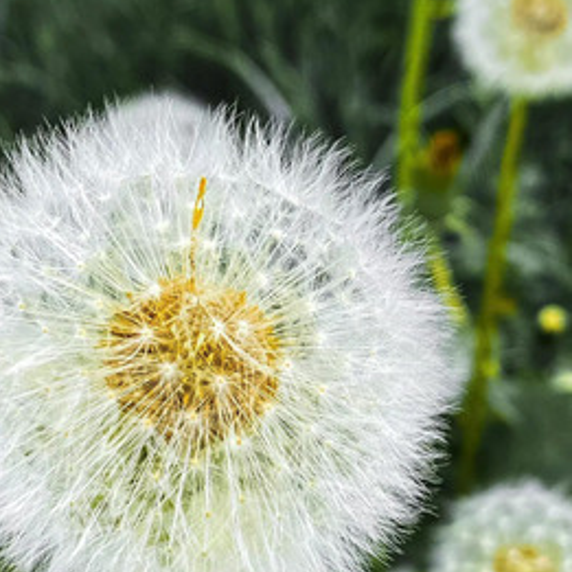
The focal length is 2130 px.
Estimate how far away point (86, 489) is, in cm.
20.8
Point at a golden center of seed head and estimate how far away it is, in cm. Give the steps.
Position in the image: (191, 356)
Edges: (202, 180), (218, 439)
Apparent span = √((218 − 202)² + (439 − 180)²) = 259 px
True span ≈ 2.5 cm
Distance = focal length × true span ÷ apparent span = 2130 × 2.5 ÷ 259 = 20.6 cm
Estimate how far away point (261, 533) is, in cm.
20.8
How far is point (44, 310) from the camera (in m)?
0.22
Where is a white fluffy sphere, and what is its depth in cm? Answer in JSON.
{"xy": [182, 373], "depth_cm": 20.7}
